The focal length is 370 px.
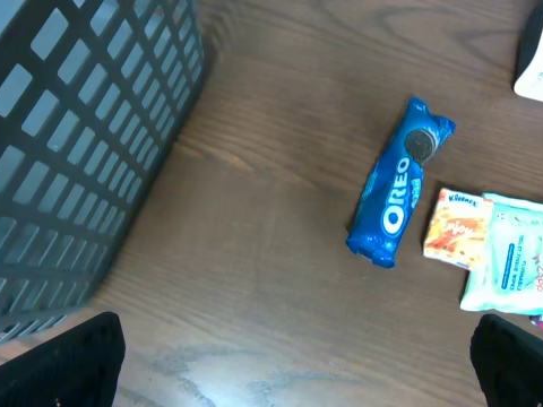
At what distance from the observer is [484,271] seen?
345 mm

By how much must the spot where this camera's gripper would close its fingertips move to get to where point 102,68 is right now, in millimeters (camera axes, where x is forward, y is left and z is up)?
(152, 116, 122)

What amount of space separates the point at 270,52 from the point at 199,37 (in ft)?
0.372

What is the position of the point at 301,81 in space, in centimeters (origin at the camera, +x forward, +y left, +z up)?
(44.7, -3.7, 14.8)

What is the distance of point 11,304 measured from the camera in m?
0.258

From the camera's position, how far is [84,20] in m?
0.214

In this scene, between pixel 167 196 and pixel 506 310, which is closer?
pixel 506 310

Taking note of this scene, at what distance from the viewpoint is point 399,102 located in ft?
1.418

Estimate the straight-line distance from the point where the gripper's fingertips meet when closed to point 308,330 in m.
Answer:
0.295

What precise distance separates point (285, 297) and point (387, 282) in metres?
0.108

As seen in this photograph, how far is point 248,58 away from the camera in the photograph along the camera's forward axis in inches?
18.09

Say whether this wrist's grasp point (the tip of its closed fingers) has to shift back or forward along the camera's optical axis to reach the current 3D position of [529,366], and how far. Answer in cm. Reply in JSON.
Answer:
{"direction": "back", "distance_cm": 2.5}

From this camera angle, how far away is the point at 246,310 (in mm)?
381

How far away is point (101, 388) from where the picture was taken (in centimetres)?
9.3

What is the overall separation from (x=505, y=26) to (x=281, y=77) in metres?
0.300

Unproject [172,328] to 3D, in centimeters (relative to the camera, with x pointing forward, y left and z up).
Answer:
(38.2, 10.0, -12.8)

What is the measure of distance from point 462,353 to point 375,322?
92mm

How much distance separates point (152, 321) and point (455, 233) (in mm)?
321

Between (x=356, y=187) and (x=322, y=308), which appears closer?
(x=322, y=308)

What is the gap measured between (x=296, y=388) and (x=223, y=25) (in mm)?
436

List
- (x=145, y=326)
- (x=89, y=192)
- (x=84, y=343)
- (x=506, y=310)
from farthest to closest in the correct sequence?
(x=145, y=326) → (x=506, y=310) → (x=89, y=192) → (x=84, y=343)

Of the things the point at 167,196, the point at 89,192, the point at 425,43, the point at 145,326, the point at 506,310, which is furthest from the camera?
the point at 425,43

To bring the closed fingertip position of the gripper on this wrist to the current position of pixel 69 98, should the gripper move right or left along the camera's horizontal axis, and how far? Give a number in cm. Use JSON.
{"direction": "left", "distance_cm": 12.6}

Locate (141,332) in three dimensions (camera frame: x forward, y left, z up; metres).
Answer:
(0.382, 0.131, -0.132)

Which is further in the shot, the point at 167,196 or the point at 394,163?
the point at 167,196

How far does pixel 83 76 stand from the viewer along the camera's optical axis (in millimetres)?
232

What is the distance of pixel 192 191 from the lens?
1.369ft
